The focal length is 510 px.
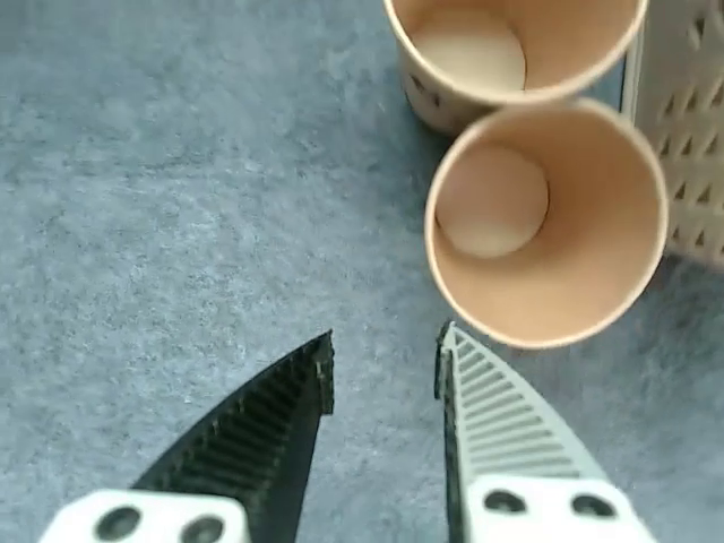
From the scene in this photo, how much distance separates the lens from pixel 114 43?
0.760 ft

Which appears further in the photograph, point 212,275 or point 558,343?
point 212,275

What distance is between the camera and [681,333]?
0.249 m

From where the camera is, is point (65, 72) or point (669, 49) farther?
point (65, 72)

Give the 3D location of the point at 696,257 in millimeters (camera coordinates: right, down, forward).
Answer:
(123, -5, 188)

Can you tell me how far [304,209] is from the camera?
0.806 feet

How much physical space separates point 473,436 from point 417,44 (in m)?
0.185

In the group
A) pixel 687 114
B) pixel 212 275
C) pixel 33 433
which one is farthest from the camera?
pixel 33 433

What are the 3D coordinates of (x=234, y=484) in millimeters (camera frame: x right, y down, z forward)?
(-21, 35, 85)

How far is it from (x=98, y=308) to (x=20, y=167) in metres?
0.077

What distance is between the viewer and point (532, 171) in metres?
0.236

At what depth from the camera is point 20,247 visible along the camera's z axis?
258 millimetres

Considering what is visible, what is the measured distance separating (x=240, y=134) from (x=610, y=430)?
235 millimetres

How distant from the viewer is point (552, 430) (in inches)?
3.68

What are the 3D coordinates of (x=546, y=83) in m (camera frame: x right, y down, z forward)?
(0.073, -0.075, 0.203)

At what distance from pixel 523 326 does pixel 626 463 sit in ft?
0.481

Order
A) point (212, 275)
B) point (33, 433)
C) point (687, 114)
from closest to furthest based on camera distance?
point (687, 114) → point (212, 275) → point (33, 433)

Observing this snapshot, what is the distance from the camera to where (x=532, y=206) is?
23.9 cm

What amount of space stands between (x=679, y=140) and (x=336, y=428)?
0.665ft

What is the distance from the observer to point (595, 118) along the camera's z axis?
0.152 meters

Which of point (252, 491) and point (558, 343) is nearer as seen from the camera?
point (252, 491)

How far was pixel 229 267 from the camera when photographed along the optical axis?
0.255 m

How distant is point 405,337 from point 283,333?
0.062 meters
